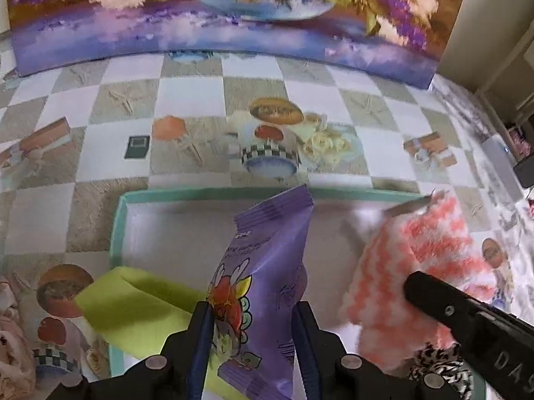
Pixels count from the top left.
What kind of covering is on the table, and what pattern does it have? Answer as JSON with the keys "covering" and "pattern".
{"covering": "tablecloth", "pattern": "checked"}

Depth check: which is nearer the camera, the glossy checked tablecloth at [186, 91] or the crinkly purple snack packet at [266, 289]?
the crinkly purple snack packet

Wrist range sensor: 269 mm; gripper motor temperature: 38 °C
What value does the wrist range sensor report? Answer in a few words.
269 mm

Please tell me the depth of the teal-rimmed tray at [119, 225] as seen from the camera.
~16.9 cm

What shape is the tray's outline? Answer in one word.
Rectangular

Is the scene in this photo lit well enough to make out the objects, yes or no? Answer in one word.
Yes

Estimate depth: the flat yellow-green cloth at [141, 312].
~13.9 cm

